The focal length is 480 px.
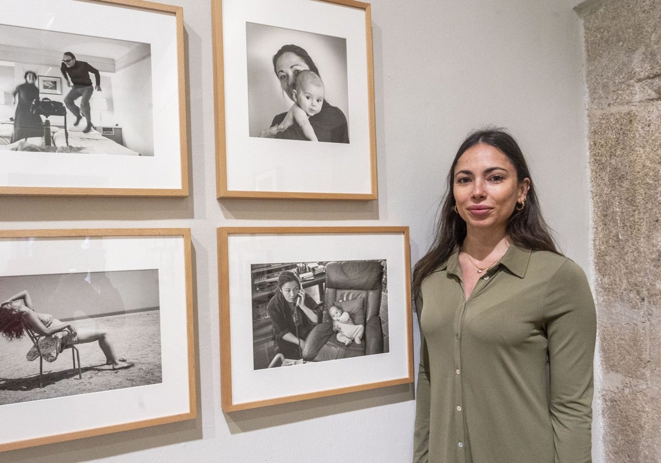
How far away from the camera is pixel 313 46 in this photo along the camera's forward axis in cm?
116

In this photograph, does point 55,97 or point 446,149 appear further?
point 446,149

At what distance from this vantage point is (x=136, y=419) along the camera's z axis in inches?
38.1

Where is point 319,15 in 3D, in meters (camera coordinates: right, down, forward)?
(-0.03, -0.52, 1.16)

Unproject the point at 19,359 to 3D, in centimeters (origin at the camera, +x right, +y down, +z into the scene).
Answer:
(-57, 24, 89)

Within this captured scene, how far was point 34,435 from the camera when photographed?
900 millimetres

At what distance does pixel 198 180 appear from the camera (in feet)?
3.45

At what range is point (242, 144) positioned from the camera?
1.07 metres

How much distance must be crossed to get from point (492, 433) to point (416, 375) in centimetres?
26

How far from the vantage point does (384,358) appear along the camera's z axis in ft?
4.01

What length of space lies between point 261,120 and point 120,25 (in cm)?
34

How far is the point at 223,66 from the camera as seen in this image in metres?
1.06

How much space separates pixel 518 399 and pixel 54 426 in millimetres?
947

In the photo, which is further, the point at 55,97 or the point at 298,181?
the point at 298,181

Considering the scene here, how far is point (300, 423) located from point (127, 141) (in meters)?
0.74

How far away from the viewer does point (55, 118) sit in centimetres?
92

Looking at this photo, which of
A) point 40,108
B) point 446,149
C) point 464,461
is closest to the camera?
point 40,108

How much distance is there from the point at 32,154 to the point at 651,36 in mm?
1551

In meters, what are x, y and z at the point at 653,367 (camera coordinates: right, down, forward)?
(0.89, 0.38, 1.34)

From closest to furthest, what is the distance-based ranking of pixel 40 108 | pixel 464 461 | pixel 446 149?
pixel 40 108 < pixel 464 461 < pixel 446 149

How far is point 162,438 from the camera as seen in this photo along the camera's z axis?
3.32 ft

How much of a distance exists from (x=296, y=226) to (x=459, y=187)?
40 centimetres
